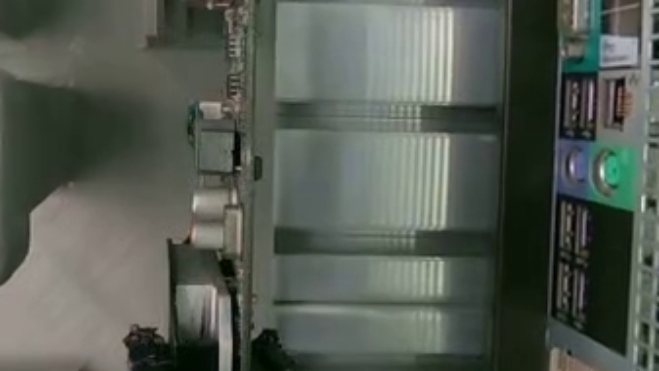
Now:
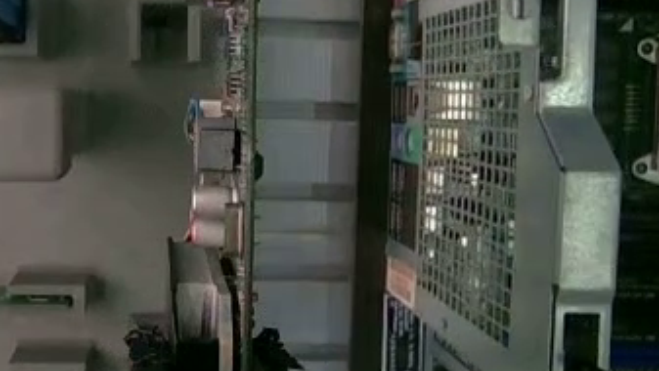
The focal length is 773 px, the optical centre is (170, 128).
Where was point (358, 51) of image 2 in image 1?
[502, 26]
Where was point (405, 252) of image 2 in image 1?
[599, 354]
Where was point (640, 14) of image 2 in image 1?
out of view
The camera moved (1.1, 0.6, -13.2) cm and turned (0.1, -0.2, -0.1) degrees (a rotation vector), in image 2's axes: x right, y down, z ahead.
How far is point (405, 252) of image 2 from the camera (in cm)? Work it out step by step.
In image 1: (599, 354)
Lens distortion: small
Without the rotation = (599, 354) rotated by (-0.1, 0.2, 0.1) degrees = (602, 357)
Shift in x = 602 - 405 = 197 px
Pixels from centre = 602 - 170 = 432 px
Depth = (focal length * move right - pixels from centre * move ahead) / shift = (773 * 1.1 - 432 * (-13.2)) / 197 = (850.3 - (-5702.4)) / 197 = 6552.7 / 197 = 33.3 cm
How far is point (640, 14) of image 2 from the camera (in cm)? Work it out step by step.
In image 1: out of view, so can't triangulate
Depth ~ 35.4 cm
